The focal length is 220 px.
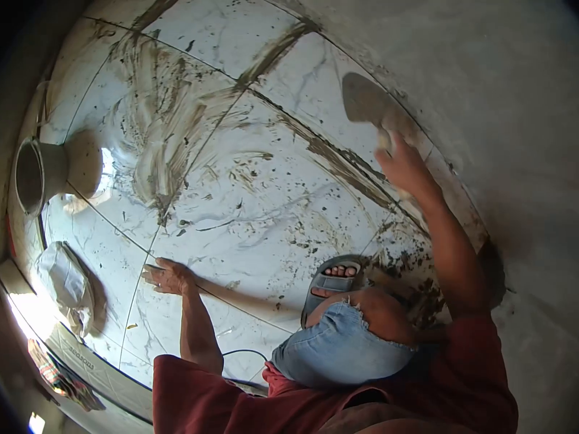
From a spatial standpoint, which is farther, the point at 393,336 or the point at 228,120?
the point at 228,120

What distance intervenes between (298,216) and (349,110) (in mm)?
283

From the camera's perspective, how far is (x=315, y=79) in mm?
478

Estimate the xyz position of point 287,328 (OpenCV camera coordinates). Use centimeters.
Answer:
(-1.0, 34.4, 62.6)

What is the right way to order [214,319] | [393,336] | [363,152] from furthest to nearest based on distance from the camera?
[214,319], [363,152], [393,336]

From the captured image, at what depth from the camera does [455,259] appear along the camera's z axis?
256 millimetres

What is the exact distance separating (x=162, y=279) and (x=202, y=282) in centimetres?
11.8

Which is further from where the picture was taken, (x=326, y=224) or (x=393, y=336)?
(x=326, y=224)

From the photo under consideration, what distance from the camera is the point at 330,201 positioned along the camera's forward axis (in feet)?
1.817

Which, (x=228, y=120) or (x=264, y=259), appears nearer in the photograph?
(x=228, y=120)

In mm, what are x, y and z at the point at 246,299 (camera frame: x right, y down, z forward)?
(-126, 232, 591)

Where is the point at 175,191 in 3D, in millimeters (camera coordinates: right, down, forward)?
(-288, -66, 507)

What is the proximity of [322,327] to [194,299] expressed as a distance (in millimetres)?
345

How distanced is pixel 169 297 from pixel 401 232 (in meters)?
0.725

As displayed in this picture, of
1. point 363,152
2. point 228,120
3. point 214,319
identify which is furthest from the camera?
point 214,319

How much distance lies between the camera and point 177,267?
523mm

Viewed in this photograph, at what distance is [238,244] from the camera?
1.812 ft

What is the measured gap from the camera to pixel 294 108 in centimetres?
49.1

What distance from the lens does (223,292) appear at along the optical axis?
581mm

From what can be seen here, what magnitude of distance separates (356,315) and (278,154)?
40.0 cm

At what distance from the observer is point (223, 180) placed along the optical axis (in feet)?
1.689

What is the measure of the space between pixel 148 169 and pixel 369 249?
64.5 centimetres

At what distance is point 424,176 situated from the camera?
0.294 meters
